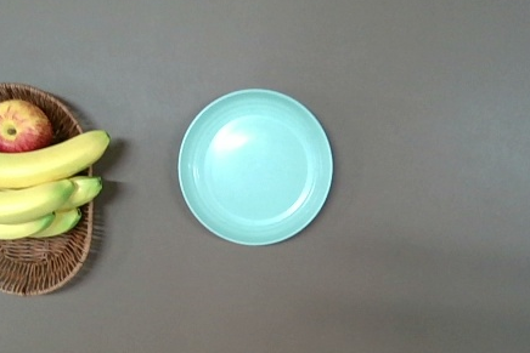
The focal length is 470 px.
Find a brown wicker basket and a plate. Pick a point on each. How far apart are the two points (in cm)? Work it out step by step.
Brown wicker basket: at (22, 266), depth ≈ 66.5 cm
Plate: at (254, 160), depth ≈ 62.7 cm
Offset across the image ≈ 35.8 cm
Depth offset = 66.5 − 62.7 = 3.8 cm
Total distance = √(offset across the image² + depth offset²) = √(35.8² + 3.8²) = 36.0 cm
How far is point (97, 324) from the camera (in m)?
0.685
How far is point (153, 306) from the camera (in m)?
0.675
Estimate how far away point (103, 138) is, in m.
0.588
